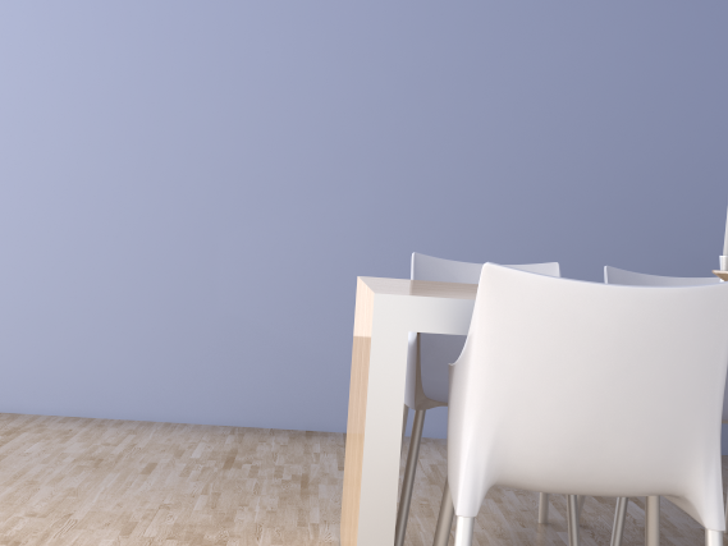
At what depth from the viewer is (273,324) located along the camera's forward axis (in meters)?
4.79

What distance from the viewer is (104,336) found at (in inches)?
188

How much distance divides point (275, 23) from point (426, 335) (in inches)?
77.8

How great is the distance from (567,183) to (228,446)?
5.91ft

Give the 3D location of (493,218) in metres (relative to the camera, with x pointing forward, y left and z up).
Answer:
(4.82, -0.55, 0.23)

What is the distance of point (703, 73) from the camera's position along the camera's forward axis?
483cm

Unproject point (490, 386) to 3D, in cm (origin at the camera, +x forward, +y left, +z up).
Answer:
(188, -21, -19)

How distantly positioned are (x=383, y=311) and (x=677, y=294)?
0.55 meters

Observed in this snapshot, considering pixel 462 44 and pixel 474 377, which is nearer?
pixel 474 377

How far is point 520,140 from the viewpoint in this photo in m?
4.81

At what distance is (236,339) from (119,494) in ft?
4.62

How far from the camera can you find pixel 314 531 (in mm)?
3160

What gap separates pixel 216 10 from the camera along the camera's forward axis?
4747 millimetres

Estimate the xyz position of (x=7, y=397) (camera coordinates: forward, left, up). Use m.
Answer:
(4.76, 1.49, -0.52)

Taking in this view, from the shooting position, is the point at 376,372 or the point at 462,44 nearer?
the point at 376,372

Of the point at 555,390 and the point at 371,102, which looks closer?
the point at 555,390

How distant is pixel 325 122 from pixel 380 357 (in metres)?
2.80

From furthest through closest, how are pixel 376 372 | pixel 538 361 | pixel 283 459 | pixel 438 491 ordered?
1. pixel 283 459
2. pixel 438 491
3. pixel 376 372
4. pixel 538 361

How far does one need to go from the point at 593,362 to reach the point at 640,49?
329 centimetres

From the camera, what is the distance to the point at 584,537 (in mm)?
3281

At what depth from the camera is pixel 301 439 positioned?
4596 mm

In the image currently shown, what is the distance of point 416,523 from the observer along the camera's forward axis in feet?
10.9

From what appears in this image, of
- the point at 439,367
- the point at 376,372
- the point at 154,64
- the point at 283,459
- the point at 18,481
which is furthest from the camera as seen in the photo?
the point at 154,64
